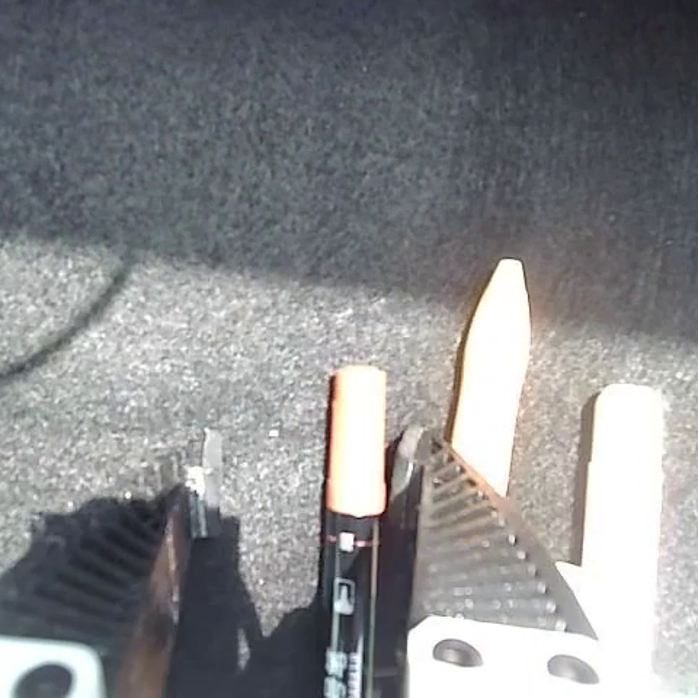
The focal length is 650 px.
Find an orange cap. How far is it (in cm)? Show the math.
Pixel: (356, 436)
Edges: (354, 515), (358, 365)
Span in the image = sqrt((358 - 354)**2 + (515 - 365)**2) = 150 px
Actual span ~ 2.8 cm
Depth = focal length * actual span / span in the image = 650 * 2.8 / 150 = 12.1 cm
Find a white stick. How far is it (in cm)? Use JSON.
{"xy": [626, 479], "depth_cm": 12.8}
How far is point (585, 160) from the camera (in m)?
0.134
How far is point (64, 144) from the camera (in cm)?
12.5
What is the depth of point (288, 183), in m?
0.129
